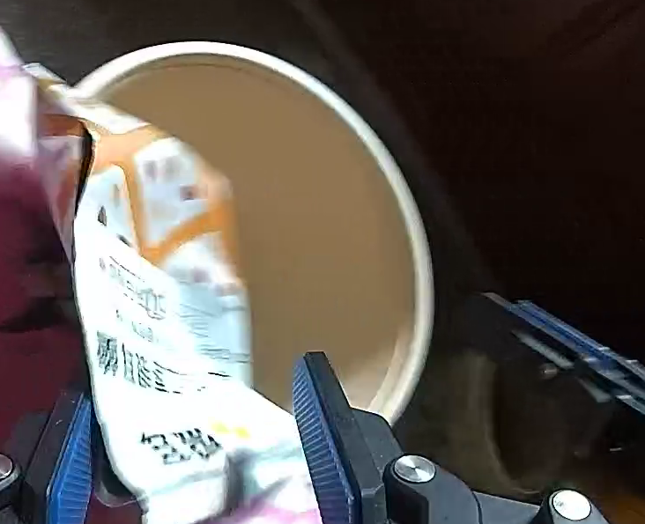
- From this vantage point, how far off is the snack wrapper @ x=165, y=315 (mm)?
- 137 millimeters
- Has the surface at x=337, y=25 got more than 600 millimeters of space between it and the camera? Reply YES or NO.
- YES
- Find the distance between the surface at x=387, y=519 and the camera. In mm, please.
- 77 millimeters
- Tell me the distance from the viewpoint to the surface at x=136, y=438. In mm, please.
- 100 millimeters
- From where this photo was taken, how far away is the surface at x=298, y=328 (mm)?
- 466 millimeters
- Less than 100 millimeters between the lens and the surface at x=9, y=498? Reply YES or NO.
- YES
